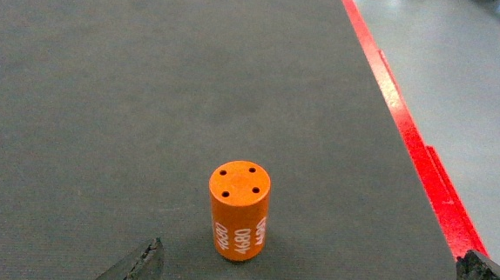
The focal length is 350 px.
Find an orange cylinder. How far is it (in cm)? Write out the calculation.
Pixel: (239, 183)
Endpoints: (212, 211), (267, 211)
Size in the image = 267 − 212 = 55 px
Physical size ≈ 4.1 cm
Distance from the camera = focal length × physical size / size in the image = 350 × 4.1 / 55 = 26.1 cm
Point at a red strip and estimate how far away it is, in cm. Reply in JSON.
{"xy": [457, 227], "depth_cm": 34.1}
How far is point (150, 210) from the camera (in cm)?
32.4
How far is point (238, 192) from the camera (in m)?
0.25
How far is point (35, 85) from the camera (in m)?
0.46
